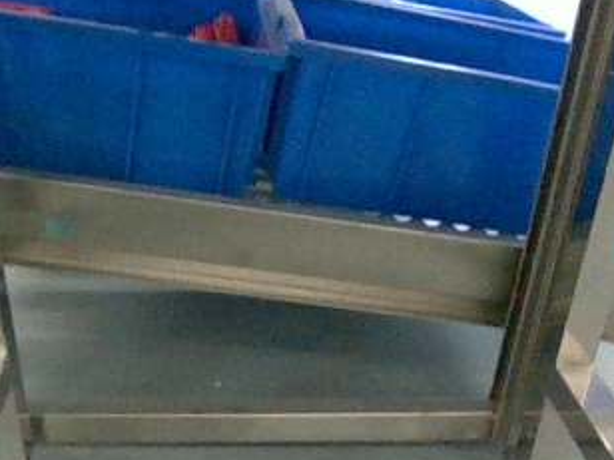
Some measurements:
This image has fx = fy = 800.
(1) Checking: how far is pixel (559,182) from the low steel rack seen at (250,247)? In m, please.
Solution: About 0.309 metres, straight-line.
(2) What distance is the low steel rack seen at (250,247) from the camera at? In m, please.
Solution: Maybe 0.854 metres.
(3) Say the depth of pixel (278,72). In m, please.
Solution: The camera is 0.833 metres from pixel (278,72).
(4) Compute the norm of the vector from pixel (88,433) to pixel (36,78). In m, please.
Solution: It's about 0.399 metres.
